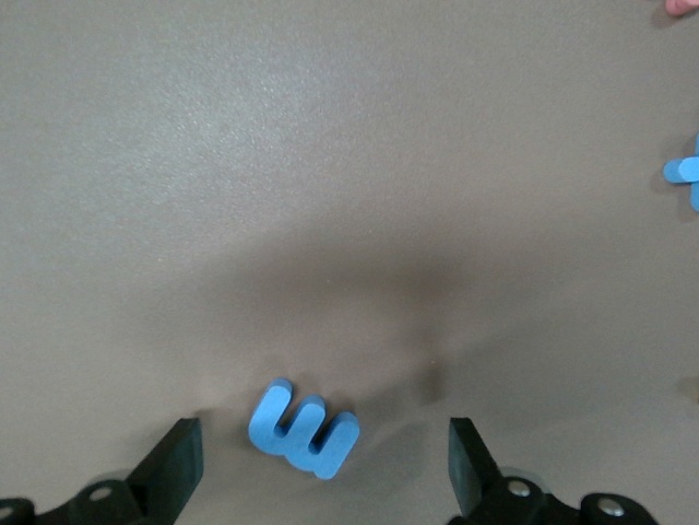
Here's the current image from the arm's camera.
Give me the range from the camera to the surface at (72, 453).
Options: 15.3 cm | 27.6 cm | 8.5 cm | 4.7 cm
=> 15.3 cm
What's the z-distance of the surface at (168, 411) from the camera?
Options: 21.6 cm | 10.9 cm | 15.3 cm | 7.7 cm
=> 15.3 cm
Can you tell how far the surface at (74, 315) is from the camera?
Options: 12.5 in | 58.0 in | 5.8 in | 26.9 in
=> 5.8 in
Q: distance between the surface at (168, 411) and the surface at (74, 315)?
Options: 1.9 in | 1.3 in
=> 1.9 in
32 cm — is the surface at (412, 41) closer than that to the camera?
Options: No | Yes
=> Yes
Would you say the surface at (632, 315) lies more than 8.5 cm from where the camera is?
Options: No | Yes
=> Yes
